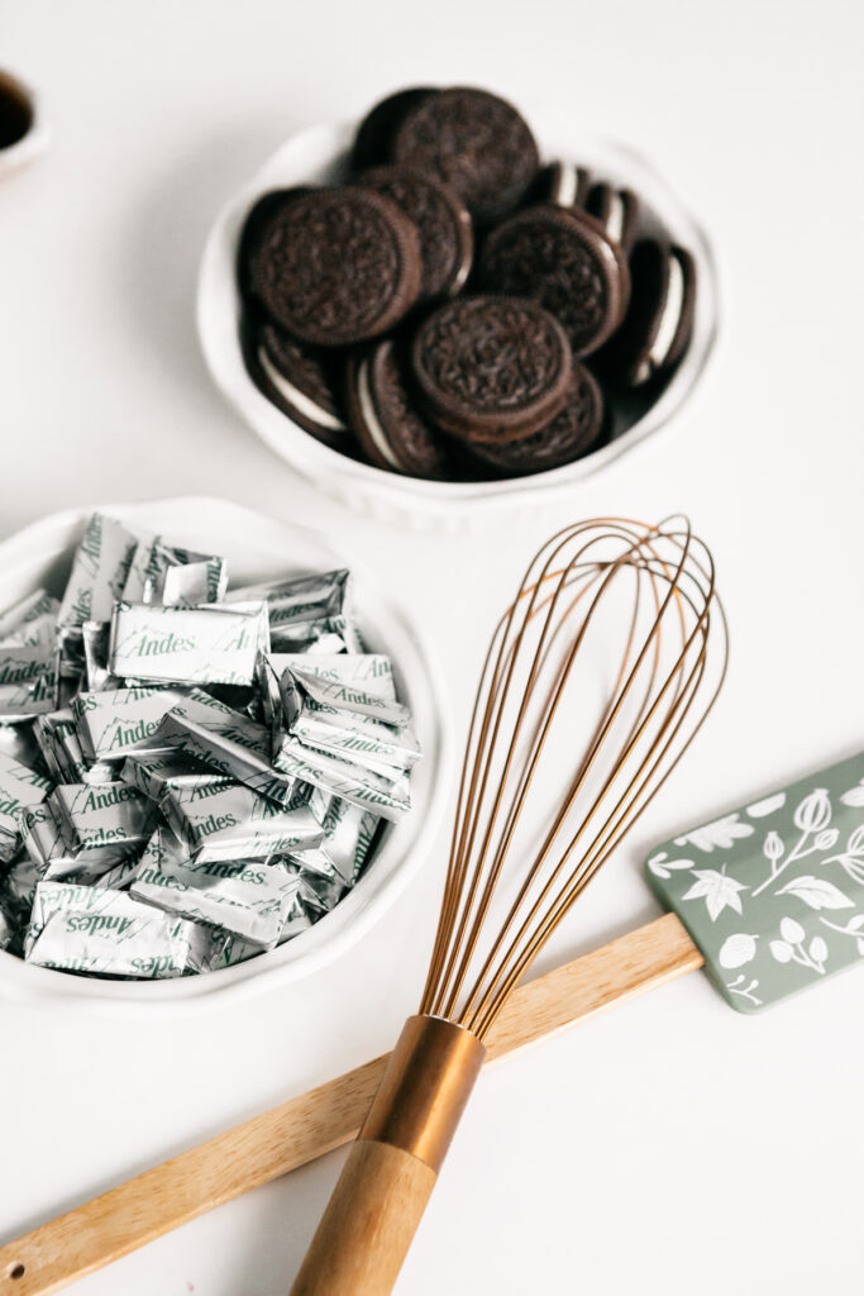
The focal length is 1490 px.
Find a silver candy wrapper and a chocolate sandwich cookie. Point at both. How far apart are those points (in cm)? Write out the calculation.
Silver candy wrapper: at (106, 933), depth ≈ 32.5 cm
Chocolate sandwich cookie: at (337, 266), depth ≈ 40.1 cm
Offset in the image plane ≈ 17.1 cm
Depth offset = 40.1 - 32.5 = 7.6 cm
Total distance = √(offset in the image plane² + depth offset²) = √(17.1² + 7.6²) = 18.7 cm
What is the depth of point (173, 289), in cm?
45.2
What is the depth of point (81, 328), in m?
0.445
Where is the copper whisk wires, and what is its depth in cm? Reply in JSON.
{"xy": [592, 754], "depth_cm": 37.7}
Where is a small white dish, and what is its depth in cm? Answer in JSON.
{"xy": [415, 491], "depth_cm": 38.8}
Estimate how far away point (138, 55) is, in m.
0.496
